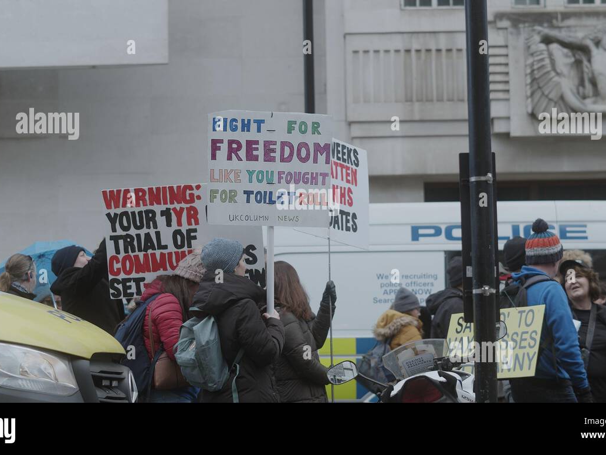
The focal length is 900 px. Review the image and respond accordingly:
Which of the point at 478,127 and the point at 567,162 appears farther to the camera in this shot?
the point at 567,162

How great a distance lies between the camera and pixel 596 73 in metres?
14.3

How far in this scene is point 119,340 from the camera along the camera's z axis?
6089 millimetres

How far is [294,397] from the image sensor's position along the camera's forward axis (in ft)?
19.3

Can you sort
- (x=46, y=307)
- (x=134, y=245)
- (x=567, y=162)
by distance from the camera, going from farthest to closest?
(x=567, y=162) → (x=134, y=245) → (x=46, y=307)

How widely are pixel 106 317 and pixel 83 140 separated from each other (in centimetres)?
842

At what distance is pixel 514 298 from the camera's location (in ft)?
19.7

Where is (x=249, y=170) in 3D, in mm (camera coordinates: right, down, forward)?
(-372, -397, 6248)

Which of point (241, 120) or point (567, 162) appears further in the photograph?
point (567, 162)

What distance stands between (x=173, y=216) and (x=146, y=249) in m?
0.34

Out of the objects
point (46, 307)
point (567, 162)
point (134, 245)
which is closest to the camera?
point (46, 307)

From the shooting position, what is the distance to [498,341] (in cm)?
549

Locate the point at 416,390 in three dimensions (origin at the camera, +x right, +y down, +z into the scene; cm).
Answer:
(63, 90, 496)

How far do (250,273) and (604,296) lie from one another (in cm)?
379

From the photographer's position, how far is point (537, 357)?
555 cm

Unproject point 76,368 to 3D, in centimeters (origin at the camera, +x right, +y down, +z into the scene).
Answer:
(-120, 75, 476)

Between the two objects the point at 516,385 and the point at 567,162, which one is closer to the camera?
the point at 516,385

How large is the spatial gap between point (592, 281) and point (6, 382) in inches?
160

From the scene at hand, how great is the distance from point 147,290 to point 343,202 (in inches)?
68.1

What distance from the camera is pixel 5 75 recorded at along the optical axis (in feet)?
49.8

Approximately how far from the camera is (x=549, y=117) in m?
14.2

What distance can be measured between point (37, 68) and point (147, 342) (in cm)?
942

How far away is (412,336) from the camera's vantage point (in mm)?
7417
